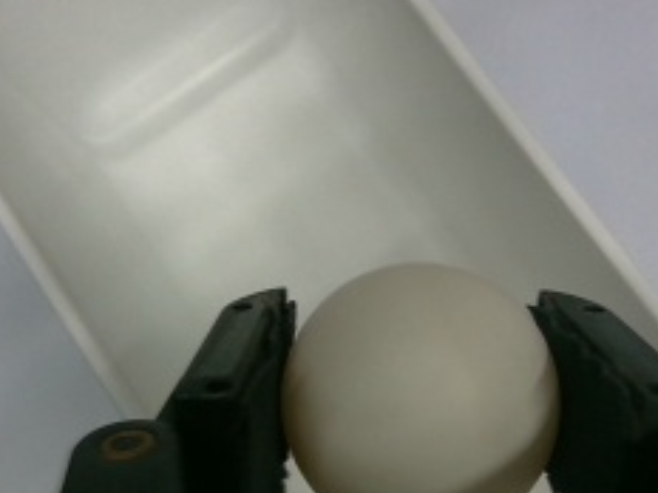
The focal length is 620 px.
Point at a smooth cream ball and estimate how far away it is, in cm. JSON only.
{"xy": [418, 375], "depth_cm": 8.4}
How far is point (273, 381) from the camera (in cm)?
9.0
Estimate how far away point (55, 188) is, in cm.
18.6
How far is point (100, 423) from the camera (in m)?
0.215
